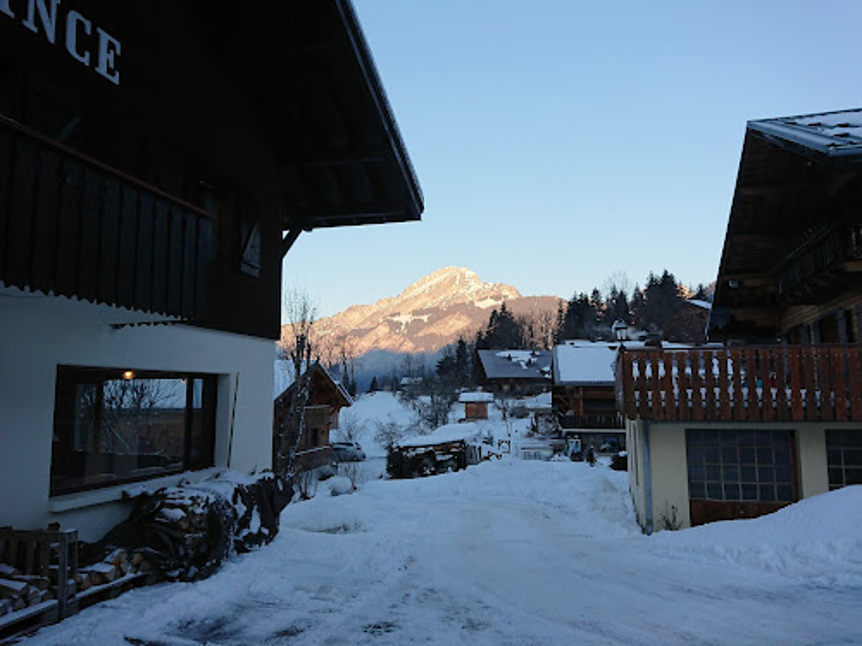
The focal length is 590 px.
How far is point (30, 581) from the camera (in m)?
5.352
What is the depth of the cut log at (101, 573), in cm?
607.4
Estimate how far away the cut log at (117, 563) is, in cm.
637.5
